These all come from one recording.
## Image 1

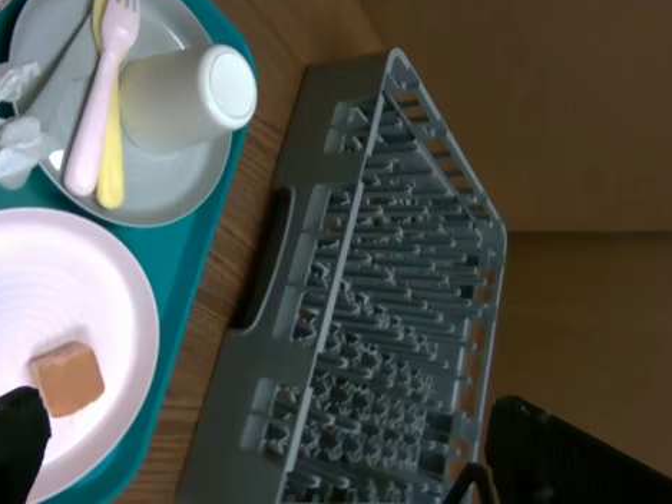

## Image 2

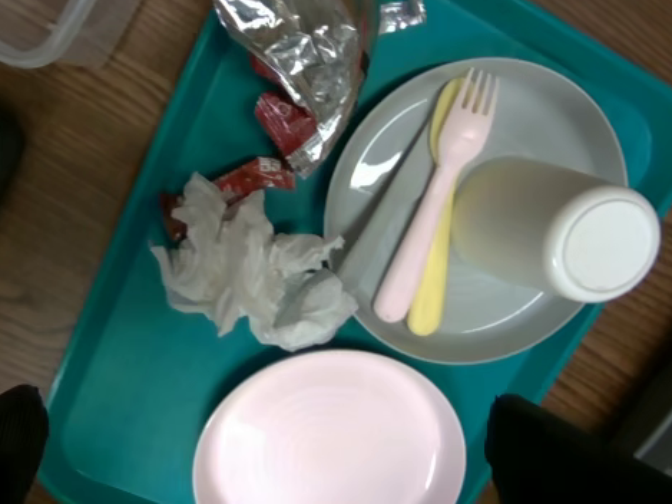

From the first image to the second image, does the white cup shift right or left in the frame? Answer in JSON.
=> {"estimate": "right"}
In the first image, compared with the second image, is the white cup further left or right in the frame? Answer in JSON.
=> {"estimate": "left"}
